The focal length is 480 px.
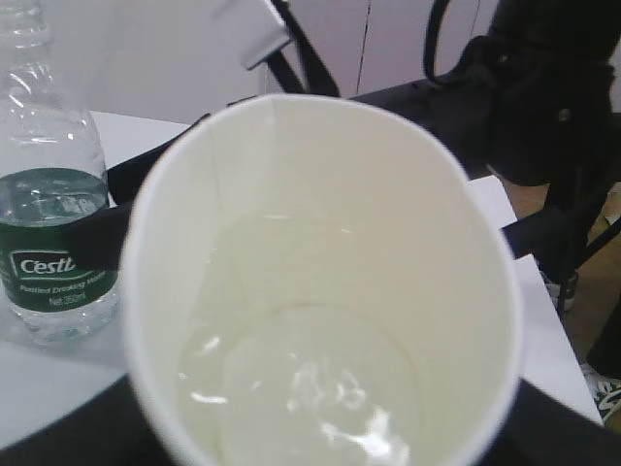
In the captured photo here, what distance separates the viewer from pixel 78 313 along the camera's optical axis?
26.3 cm

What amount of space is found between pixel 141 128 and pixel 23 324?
0.302 m

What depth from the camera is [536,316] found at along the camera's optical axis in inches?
12.94

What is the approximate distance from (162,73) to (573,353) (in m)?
0.808

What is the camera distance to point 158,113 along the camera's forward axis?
91.6cm

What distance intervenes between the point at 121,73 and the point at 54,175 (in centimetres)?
65.4

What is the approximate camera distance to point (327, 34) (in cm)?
157.4

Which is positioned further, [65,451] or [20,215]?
[20,215]

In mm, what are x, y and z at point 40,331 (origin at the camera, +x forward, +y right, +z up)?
(268, -150, -64)

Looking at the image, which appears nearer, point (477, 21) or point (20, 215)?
point (20, 215)

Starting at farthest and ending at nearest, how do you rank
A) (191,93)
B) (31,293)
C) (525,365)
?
1. (191,93)
2. (525,365)
3. (31,293)

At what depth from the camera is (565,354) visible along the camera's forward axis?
0.996 ft

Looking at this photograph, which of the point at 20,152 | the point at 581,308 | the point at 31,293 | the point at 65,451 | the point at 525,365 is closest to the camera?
the point at 65,451

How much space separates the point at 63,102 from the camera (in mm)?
211

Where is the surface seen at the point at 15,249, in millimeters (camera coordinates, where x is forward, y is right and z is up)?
(230, -141, -15)

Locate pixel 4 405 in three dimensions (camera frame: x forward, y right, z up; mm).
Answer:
(238, -152, -93)

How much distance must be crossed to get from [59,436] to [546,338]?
0.315 meters

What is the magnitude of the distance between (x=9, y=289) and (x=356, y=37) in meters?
1.491

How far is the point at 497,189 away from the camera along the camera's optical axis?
475mm

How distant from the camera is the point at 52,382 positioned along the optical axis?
9.97 inches

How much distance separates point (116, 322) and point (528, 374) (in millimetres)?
249

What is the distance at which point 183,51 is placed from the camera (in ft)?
2.970

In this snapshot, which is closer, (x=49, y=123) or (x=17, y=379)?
(x=49, y=123)
